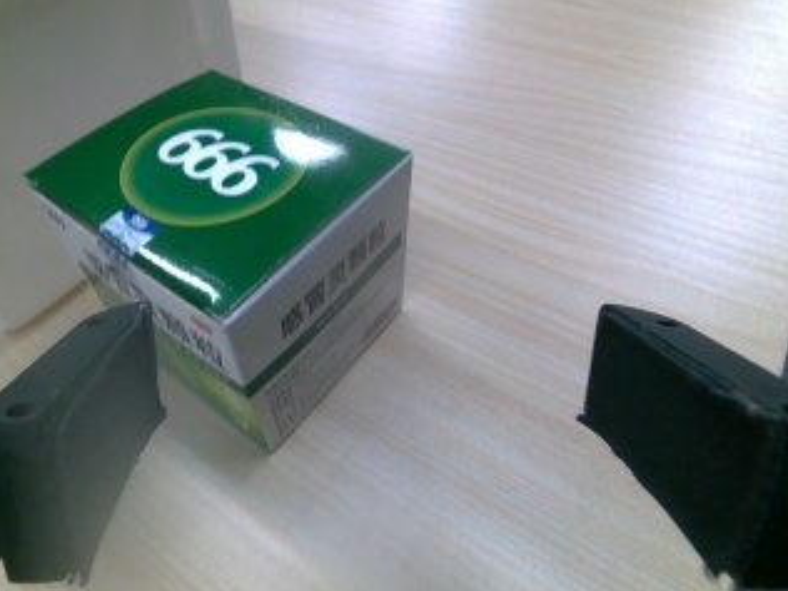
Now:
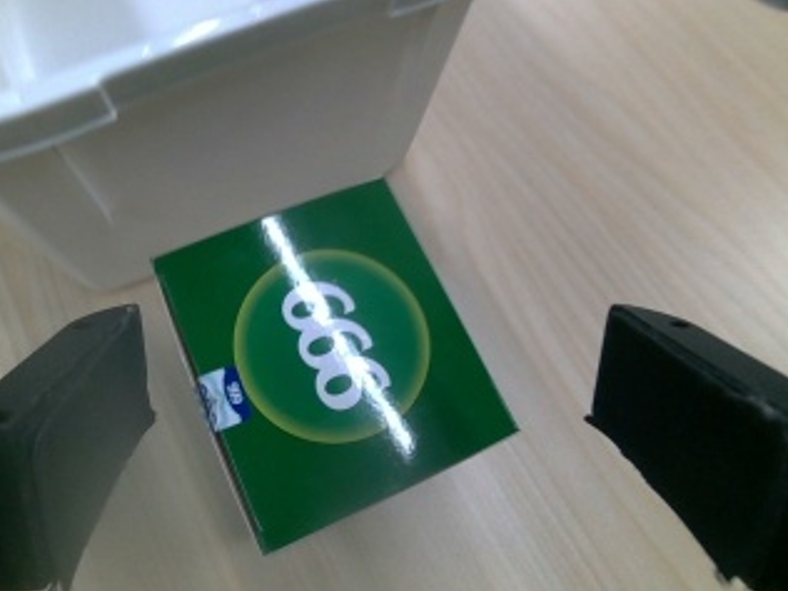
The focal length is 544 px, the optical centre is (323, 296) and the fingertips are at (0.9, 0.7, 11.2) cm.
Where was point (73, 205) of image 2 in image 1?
out of view
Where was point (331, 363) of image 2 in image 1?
[220, 170]
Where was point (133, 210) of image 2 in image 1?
[4, 181]
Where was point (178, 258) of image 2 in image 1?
[49, 163]
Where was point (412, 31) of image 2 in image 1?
out of view
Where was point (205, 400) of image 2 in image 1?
[111, 239]
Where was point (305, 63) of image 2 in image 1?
out of view
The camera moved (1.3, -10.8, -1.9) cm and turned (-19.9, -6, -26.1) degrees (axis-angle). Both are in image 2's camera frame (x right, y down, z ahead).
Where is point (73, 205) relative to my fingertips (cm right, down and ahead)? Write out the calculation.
Same point in image 1: out of view, so can't triangulate
Estimated depth ~ 15.5 cm
Right of the camera = (x - centre x) * depth / focal length = (73 - 323) * 15.5 / 544 = -7.1 cm
Down from the camera = (y - centre y) * depth / focal length = (205 - 296) * 15.5 / 544 = -2.6 cm
From the fingertips = (right, down, depth) - fingertips = (-7.1, -2.6, 15.5) - (0.9, 0.7, 11.2) = (-8.0, -3.3, 4.3) cm
Would closing now pinch that exact spot? no
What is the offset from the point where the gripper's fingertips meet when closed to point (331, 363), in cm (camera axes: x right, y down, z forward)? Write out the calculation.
Same point in image 1: (220, 170)
Lens distortion: small
Without the rotation = (220, 170) rotated by (19.9, 6, 26.1) degrees = (388, -74)
Disparity in y = -74 - 363 = -437 px
Pixels from centre = -74 - 296 = -370 px
Depth = (focal length * move down - pixels from centre * move ahead) / disparity = (544 * (-10.8) - (-370) * (-1.9)) / (-437) = (-5875.2 - 703) / (-437) = -6578.2 / (-437) = 15.1 cm
Right of the camera = (x - centre x) * depth / focal length = (331 - 323) * 15.1 / 544 = 0.2 cm
Down from the camera = (y - centre y) * depth / focal length = (363 - 296) * 15.1 / 544 = 1.9 cm
From the fingertips = (right, down, depth) - fingertips = (0.2, 1.9, 15.1) - (0.9, 0.7, 11.2) = (-0.7, 1.2, 3.9) cm
Would closing now pinch that exact spot? no
